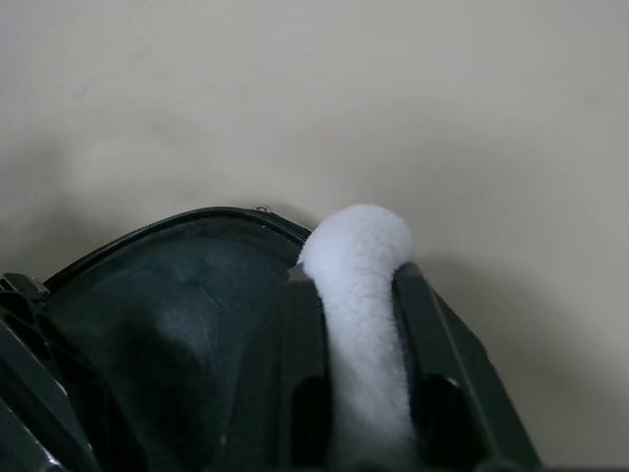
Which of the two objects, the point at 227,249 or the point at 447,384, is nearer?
the point at 447,384

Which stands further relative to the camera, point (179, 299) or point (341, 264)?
point (179, 299)

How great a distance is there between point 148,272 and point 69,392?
2.19 inches

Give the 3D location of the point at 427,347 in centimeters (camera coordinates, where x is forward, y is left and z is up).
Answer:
(6.1, -1.8, -1.8)

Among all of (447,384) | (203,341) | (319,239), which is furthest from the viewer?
(203,341)

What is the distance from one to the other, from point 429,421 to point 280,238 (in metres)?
0.077

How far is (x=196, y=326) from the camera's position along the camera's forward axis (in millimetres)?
119

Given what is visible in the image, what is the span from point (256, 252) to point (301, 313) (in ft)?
0.198

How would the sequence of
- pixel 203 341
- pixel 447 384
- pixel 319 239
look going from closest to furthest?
pixel 447 384
pixel 319 239
pixel 203 341

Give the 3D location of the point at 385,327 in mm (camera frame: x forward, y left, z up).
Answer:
(67, -13, -16)

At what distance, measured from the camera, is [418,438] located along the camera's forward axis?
6.2cm

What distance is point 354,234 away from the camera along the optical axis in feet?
0.256

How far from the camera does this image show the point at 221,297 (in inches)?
4.76

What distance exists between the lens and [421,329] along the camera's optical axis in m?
0.063

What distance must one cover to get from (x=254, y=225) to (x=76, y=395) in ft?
0.238

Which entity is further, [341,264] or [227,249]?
[227,249]

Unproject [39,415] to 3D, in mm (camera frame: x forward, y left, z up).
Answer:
(87, 61, -41)

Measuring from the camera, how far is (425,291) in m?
0.071

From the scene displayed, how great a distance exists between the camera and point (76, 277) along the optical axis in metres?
0.156

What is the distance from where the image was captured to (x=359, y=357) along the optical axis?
64 mm

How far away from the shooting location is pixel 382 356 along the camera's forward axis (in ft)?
0.211
